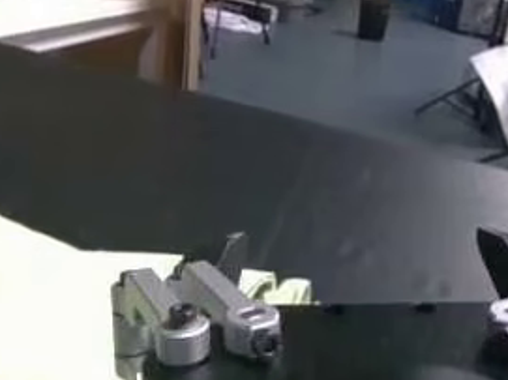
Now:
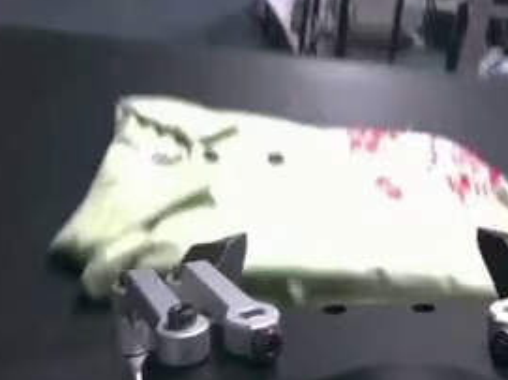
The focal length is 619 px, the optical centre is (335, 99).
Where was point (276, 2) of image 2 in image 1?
[492, 85]
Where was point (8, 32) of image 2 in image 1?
[244, 114]
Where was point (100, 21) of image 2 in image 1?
[312, 85]
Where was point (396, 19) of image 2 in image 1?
out of view
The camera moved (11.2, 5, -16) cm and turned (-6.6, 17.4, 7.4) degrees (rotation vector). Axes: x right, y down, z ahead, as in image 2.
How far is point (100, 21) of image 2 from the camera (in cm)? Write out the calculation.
In image 1: (312, 85)
Lens distortion: small
With the camera's turn undone = (312, 85) rotated by (6.6, -17.4, -7.4) degrees = (108, 26)
Disparity in x = 108 − 100 = 8 px, too small to triangulate
Depth ≈ 364.1 cm
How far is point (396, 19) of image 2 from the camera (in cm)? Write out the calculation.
In image 1: out of view, so can't triangulate
Depth ≈ 371.1 cm
